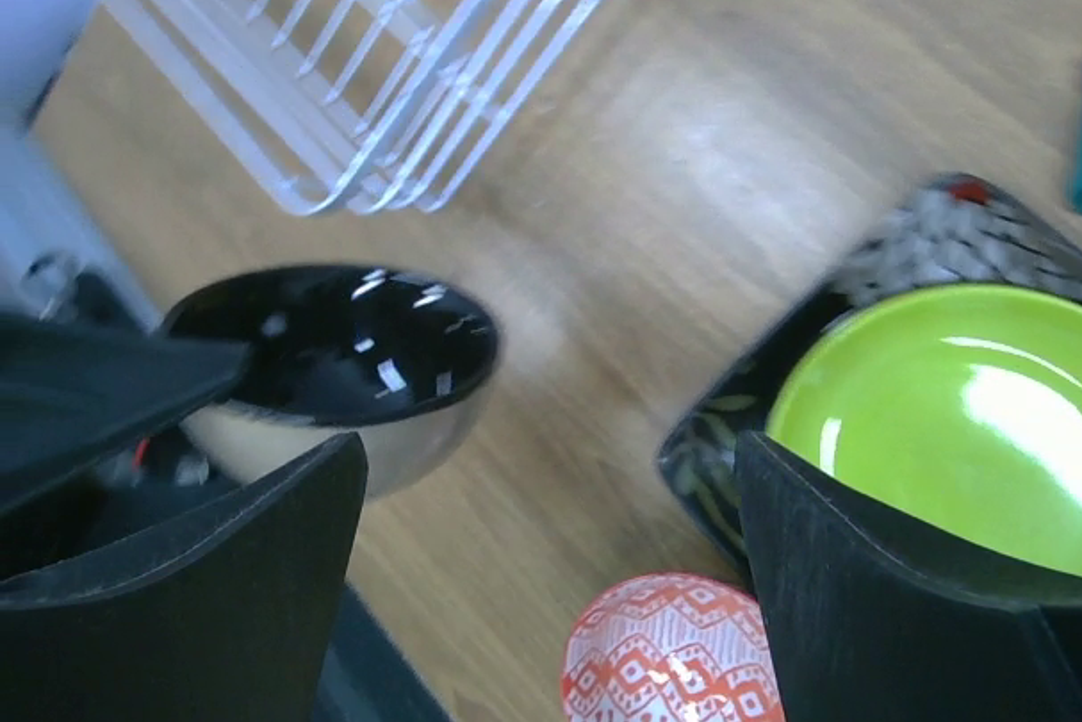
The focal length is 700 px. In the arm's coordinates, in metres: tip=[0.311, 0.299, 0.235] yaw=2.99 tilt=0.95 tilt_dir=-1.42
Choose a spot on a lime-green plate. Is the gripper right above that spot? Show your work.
Lime-green plate: at (975, 409)
Where the gripper would land: (719, 402)
Offset right in the image ≈ 0.104 m
Offset up in the image ≈ -0.001 m
Image right, in the arm's axes = (cos(yaw), sin(yaw)) = (cos(2.99), sin(2.99)) = (-0.989, 0.151)
Image up, in the arm's axes = (-sin(yaw), cos(yaw)) = (-0.151, -0.989)
Move = offset right × image right + offset up × image up = 0.104 × (-0.989, 0.151) + (-0.001) × (-0.151, -0.989) = (-0.103, 0.017) m
Goal = tip + move = (0.311, 0.299) + (-0.103, 0.017) = (0.208, 0.316) m
Distance to move = √((-0.103)² + 0.017²) = 0.104 m
Lined up (within 0.02 m)? 0.104 ≥ 0.02, so no
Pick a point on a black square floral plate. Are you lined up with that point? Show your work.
Black square floral plate: at (959, 230)
Where the gripper would land: (719, 402)
Offset right in the image ≈ 0.102 m
Offset up in the image ≈ 0.072 m
Image right, in the arm's axes = (cos(yaw), sin(yaw)) = (cos(2.99), sin(2.99)) = (-0.989, 0.151)
Image up, in the arm's axes = (-sin(yaw), cos(yaw)) = (-0.151, -0.989)
Move = offset right × image right + offset up × image up = 0.102 × (-0.989, 0.151) + 0.072 × (-0.151, -0.989) = (-0.112, -0.056) m
Goal = tip + move = (0.311, 0.299) + (-0.112, -0.056) = (0.199, 0.243) m
Distance to move = √((-0.112)² + (-0.056)²) = 0.125 m
Lined up (within 0.02 m)? 0.125 ≥ 0.02, so no
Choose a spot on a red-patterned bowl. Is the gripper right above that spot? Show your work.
Red-patterned bowl: at (671, 697)
Where the gripper would land: (719, 402)
Offset right in the image ≈ -0.029 m
Offset up in the image ≈ -0.152 m
Image right, in the arm's axes = (cos(yaw), sin(yaw)) = (cos(2.99), sin(2.99)) = (-0.989, 0.151)
Image up, in the arm's axes = (-sin(yaw), cos(yaw)) = (-0.151, -0.989)
Move = offset right × image right + offset up × image up = -0.029 × (-0.989, 0.151) + (-0.152) × (-0.151, -0.989) = (0.052, 0.146) m
Goal = tip + move = (0.311, 0.299) + (0.052, 0.146) = (0.363, 0.445) m
Distance to move = √(0.052² + 0.146²) = 0.155 m
Lined up (within 0.02 m)? 0.155 ≥ 0.02, so no
